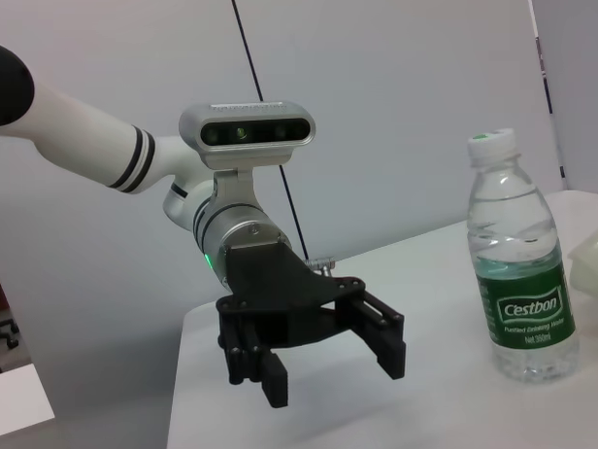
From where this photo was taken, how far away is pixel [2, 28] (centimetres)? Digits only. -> 79.6
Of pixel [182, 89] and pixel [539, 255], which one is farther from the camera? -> pixel [182, 89]
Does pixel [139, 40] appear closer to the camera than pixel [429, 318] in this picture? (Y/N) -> N
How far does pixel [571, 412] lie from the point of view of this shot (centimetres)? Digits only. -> 38.7
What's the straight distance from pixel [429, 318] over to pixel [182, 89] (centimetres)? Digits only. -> 47.3
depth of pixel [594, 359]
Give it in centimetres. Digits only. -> 43.9
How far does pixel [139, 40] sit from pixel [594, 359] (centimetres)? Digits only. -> 67.6
